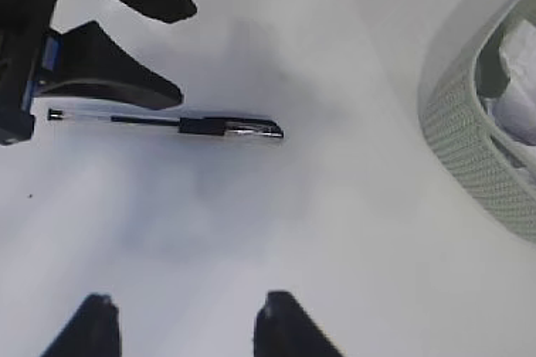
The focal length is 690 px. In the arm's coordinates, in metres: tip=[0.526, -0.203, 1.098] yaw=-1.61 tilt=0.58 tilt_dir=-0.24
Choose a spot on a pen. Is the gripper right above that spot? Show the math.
Pen: pixel (214, 126)
Going straight down, the gripper lands at: (111, 277)
Gap right in the picture ~ 0.065 m
Gap up in the picture ~ 0.096 m
Picture right, in the arm's axes = (cos(yaw), sin(yaw)) = (cos(-1.61), sin(-1.61)) = (-0.039, -0.999)
Picture up, in the arm's axes = (-sin(yaw), cos(yaw)) = (0.999, -0.039)
Move = gap right * picture right + gap up * picture up = 0.065 * (-0.039, -0.999) + 0.096 * (0.999, -0.039) = (0.093, -0.069) m
Target = tip + move = (0.526, -0.203) + (0.093, -0.069) = (0.619, -0.272) m
Distance to move = sqrt(0.093**2 + (-0.069)**2) = 0.116 m
Lined up (within 0.02 m)? 0.116 >= 0.02, so no
